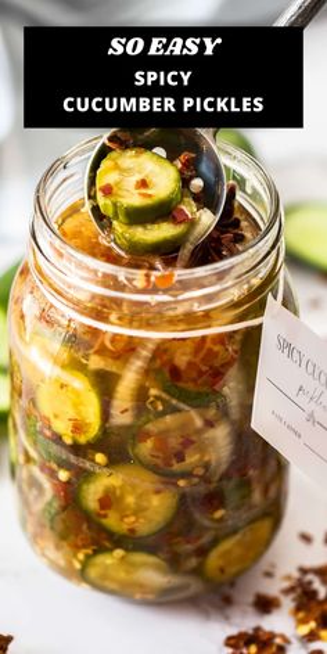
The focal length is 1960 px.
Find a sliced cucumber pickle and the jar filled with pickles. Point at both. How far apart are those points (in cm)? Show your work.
Sliced cucumber pickle: pixel (136, 575), depth: about 59.5 cm
Jar filled with pickles: pixel (147, 376), depth: about 54.7 cm
Difference in the image plane: about 6.2 cm
Depth difference = 59.5 - 54.7 = 4.8 cm
Total distance = sqrt(difference in the image plane^2 + depth difference^2) = sqrt(6.2^2 + 4.8^2) = 7.8 cm
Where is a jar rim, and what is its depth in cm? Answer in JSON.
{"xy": [154, 273], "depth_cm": 54.2}
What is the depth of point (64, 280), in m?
0.555
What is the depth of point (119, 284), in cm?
54.6
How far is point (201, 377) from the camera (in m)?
0.548
